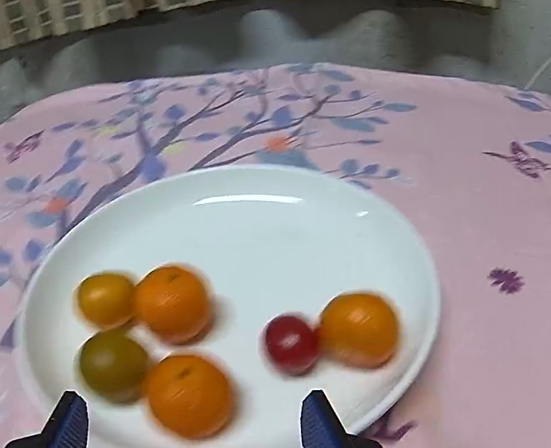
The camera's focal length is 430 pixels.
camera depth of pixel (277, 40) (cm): 99.4
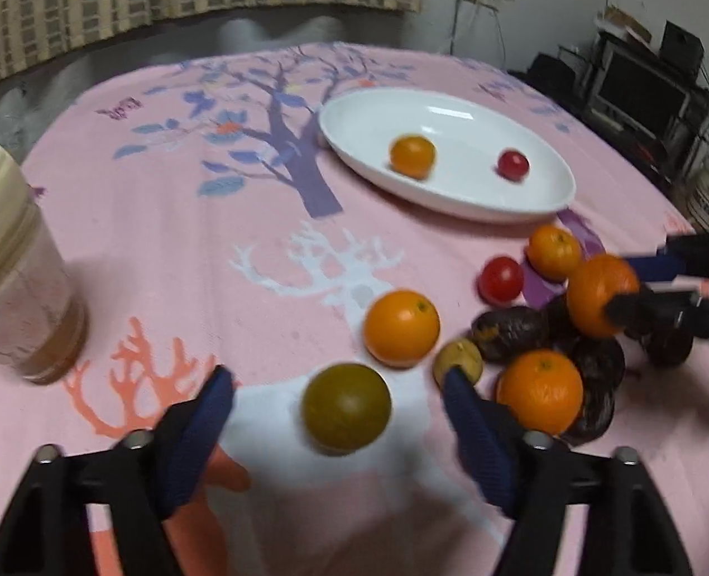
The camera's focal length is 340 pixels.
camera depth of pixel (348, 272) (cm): 20.8
